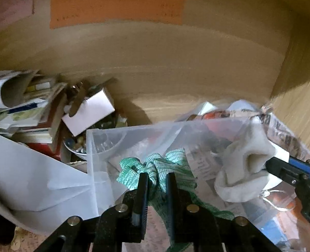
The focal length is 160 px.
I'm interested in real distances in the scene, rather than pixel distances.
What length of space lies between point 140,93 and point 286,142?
39.8cm

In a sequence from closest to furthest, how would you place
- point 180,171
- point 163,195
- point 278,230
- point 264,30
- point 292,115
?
1. point 163,195
2. point 180,171
3. point 278,230
4. point 264,30
5. point 292,115

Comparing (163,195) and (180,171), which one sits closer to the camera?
(163,195)

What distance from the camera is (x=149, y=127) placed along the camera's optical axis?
0.19 metres

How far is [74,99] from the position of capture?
179 millimetres

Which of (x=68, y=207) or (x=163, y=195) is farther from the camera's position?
(x=68, y=207)

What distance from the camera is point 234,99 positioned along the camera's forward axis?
34.9 cm

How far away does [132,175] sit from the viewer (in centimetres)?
12.2

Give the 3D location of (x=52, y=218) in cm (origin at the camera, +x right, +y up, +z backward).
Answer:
(-13.1, -11.3, -14.2)

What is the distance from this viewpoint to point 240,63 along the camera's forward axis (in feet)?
0.94

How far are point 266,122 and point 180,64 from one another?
324mm

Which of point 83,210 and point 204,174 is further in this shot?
point 204,174

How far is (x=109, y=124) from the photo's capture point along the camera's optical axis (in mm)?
232

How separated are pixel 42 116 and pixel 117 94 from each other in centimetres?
14.8

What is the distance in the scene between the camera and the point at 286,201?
0.19 m

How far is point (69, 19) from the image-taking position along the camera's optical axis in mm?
167

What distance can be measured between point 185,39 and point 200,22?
4.2 centimetres

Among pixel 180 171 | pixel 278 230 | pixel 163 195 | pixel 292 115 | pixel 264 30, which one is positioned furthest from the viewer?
pixel 292 115

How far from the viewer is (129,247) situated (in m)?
0.14

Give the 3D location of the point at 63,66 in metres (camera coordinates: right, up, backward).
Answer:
(-0.146, 0.098, -0.210)

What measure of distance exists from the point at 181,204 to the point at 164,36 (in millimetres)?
240

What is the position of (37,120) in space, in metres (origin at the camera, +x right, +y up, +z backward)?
(-0.122, 0.008, -0.131)

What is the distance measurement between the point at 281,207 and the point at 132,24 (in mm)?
387
